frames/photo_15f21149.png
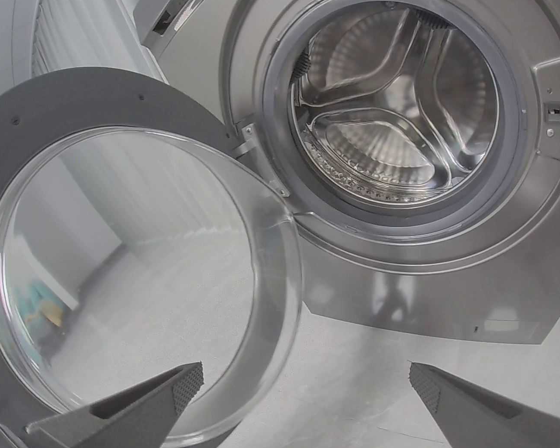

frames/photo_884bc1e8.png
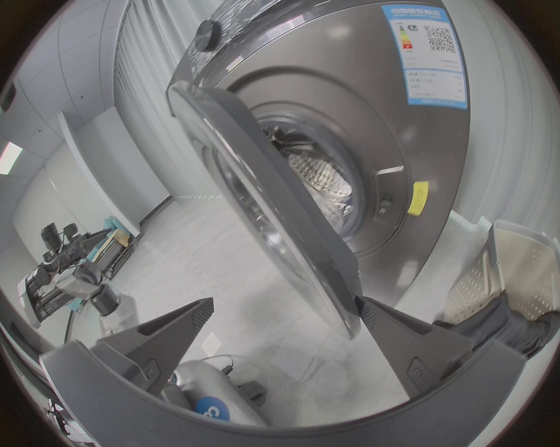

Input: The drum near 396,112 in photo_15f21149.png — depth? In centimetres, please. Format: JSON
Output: {"value_cm": 44.4}
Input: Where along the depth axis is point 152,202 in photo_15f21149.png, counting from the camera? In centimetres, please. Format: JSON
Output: {"value_cm": 182.5}
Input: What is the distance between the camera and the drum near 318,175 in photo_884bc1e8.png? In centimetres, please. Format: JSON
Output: {"value_cm": 56.1}
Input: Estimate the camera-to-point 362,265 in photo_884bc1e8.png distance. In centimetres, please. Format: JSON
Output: {"value_cm": 32.4}
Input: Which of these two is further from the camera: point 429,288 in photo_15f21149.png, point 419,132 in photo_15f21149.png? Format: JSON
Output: {"value": "point 419,132 in photo_15f21149.png"}
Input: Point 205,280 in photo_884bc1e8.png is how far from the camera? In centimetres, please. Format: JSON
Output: {"value_cm": 86.3}
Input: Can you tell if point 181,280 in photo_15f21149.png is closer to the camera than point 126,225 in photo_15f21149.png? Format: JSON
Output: {"value": true}
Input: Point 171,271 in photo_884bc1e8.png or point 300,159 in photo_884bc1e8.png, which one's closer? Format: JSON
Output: {"value": "point 300,159 in photo_884bc1e8.png"}
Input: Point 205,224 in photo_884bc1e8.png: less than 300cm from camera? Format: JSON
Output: {"value": true}
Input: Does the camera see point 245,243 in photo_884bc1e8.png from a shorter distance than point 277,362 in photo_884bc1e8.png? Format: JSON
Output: {"value": false}
